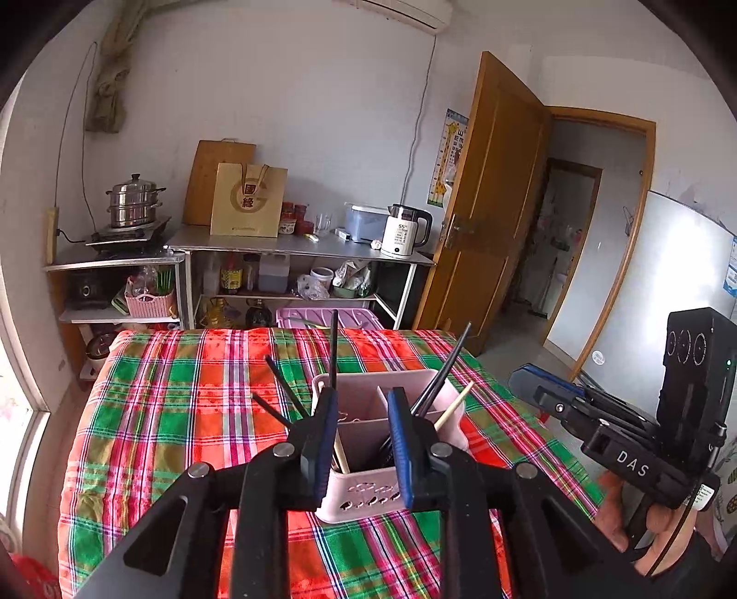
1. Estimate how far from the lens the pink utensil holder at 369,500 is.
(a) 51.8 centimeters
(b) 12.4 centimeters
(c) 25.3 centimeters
c
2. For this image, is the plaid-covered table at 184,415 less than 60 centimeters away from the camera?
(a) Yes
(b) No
a
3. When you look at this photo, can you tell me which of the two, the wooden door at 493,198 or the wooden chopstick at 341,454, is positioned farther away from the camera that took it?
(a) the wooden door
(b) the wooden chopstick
a
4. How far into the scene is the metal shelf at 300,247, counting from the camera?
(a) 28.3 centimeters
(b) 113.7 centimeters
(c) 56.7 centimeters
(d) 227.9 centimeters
b
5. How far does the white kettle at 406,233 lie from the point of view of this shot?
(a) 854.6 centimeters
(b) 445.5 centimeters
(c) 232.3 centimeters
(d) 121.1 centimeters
d
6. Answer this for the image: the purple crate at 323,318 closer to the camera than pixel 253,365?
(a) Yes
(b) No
b
